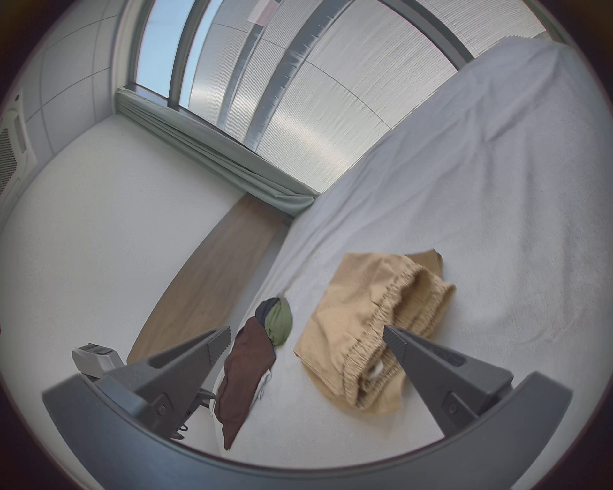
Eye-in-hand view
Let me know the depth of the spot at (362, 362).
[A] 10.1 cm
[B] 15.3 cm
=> [B]
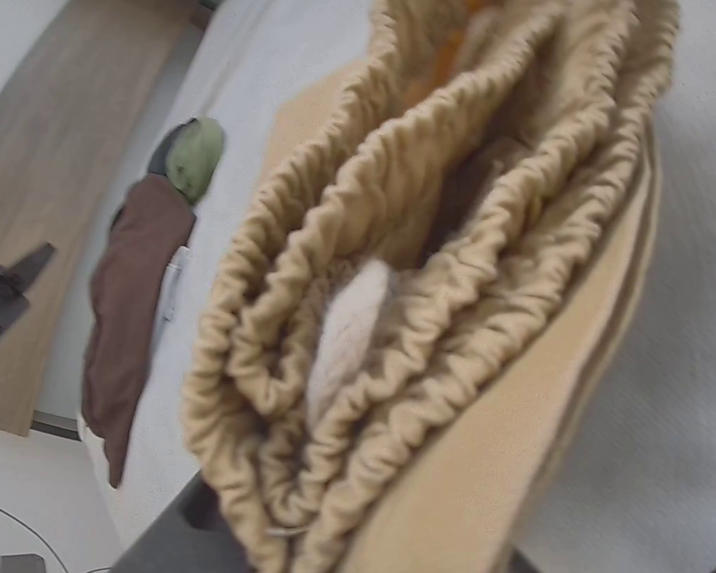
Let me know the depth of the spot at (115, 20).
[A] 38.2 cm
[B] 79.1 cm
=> [B]
